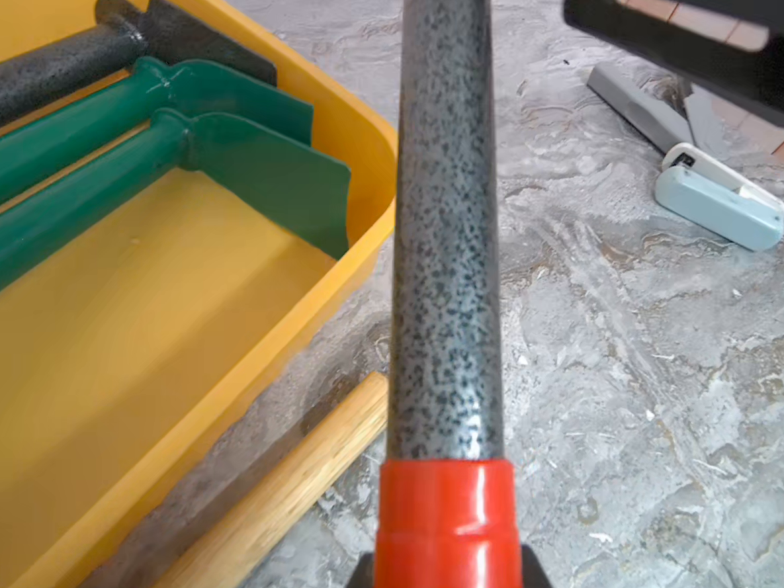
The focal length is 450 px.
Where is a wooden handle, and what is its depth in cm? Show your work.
Location: (262, 521)
Edges: (205, 534), (248, 574)
Span in pixels = sqrt((248 - 205)^2 + (574 - 534)^2) = 59 px
Real span ≈ 2.3 cm
Depth = focal length * real span / span in pixels = 450 * 2.3 / 59 = 17.5 cm
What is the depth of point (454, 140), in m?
0.09
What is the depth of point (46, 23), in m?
0.24
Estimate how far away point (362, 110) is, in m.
0.22
